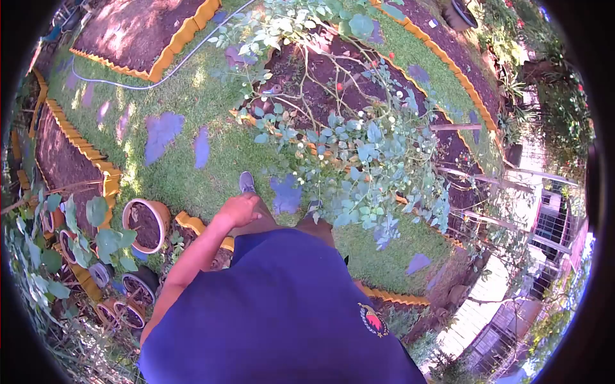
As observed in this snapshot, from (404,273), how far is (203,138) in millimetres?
2346

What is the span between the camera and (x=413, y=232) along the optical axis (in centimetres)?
173.2

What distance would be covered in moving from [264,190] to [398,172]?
0.99 meters

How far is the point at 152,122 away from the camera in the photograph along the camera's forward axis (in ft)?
3.81

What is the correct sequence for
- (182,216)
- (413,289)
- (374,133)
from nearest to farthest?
(374,133) < (182,216) < (413,289)

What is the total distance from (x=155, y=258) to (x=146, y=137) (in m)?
1.04

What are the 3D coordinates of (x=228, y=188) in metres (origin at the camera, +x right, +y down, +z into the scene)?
(-0.513, 0.004, 1.348)

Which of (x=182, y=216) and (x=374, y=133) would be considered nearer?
(x=374, y=133)

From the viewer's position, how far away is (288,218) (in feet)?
4.75

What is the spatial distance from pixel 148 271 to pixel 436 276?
339.7 cm

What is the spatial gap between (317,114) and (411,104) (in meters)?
0.69

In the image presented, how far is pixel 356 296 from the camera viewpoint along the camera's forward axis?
0.29 m

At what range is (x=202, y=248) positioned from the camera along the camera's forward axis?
0.39m

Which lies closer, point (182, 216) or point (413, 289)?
point (182, 216)

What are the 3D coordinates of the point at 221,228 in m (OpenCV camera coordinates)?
(-0.182, 0.092, 0.421)

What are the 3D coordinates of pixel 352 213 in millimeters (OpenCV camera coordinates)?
(133, 64, 490)

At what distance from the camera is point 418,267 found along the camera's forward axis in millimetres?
1830

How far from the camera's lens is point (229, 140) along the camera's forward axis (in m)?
1.31

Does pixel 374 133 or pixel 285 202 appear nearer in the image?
pixel 374 133

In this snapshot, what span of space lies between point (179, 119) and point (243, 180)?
71.4cm

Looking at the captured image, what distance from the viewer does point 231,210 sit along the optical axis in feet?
1.50

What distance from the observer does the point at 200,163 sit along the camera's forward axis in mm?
1291

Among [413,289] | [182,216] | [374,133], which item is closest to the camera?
[374,133]
